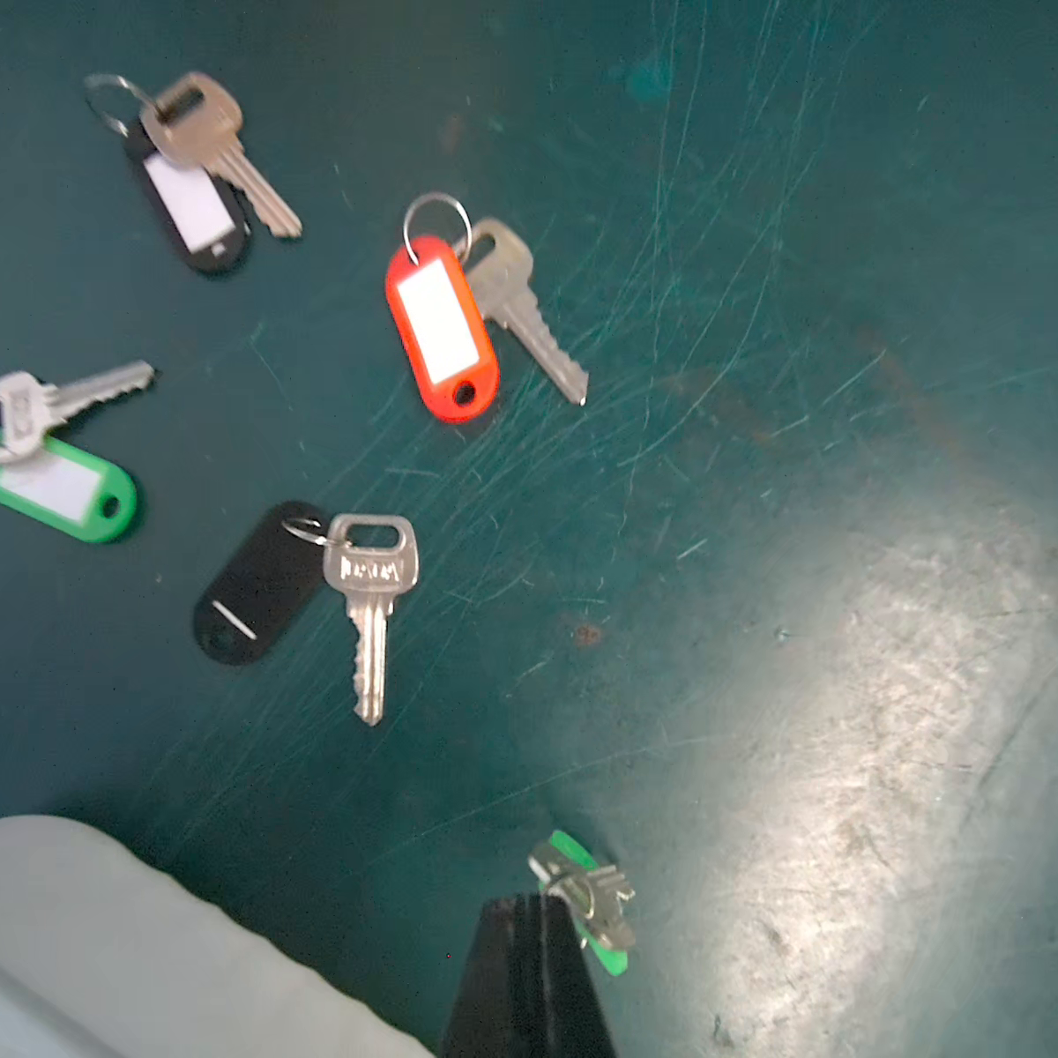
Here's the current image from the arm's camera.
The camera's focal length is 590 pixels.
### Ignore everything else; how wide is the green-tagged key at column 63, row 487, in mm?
About 21 millimetres across.

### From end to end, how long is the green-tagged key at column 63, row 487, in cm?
That's around 3.9 centimetres.

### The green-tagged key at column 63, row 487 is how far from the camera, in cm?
Close to 16.4 centimetres.

